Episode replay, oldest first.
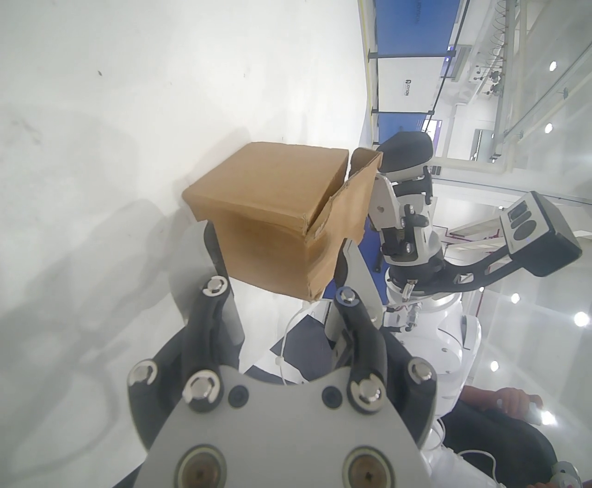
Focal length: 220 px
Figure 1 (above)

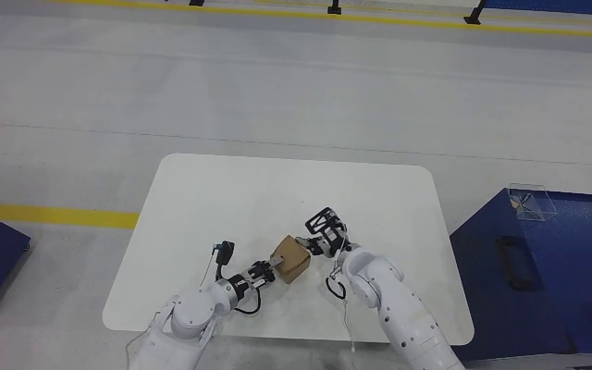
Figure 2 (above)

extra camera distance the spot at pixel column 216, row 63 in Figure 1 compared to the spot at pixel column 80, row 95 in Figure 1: 5.5 cm
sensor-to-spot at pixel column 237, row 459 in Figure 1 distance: 4.6 cm
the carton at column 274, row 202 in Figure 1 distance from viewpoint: 11.4 cm
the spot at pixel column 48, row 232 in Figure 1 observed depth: 7.9 cm
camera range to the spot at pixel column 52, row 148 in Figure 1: 7.4 cm
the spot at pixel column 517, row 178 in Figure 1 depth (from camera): 444.6 cm
